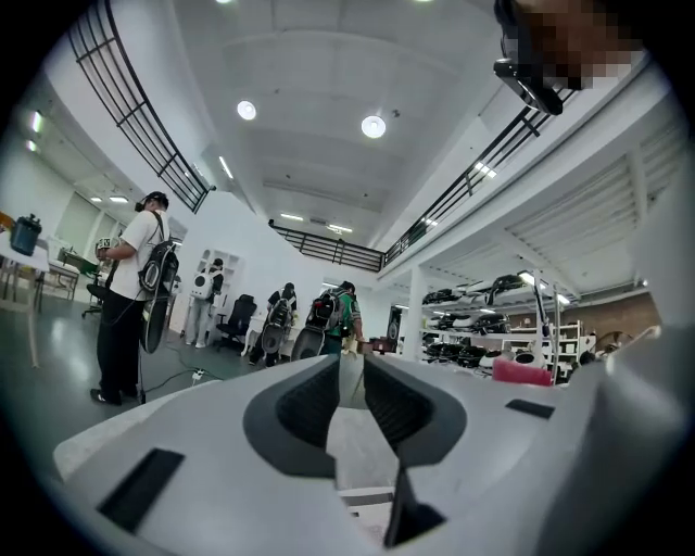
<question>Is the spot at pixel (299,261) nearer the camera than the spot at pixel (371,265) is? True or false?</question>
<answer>true</answer>
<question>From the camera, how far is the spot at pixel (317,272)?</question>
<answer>roughly 12.2 feet</answer>
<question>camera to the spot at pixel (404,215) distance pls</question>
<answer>roughly 18.0 feet</answer>
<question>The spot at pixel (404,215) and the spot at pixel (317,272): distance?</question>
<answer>roughly 12.4 feet</answer>
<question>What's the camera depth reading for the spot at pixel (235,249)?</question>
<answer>roughly 10.6 feet</answer>
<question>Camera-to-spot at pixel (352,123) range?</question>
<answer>roughly 11.3 feet</answer>
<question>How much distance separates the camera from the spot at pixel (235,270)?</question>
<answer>roughly 10.3 feet</answer>
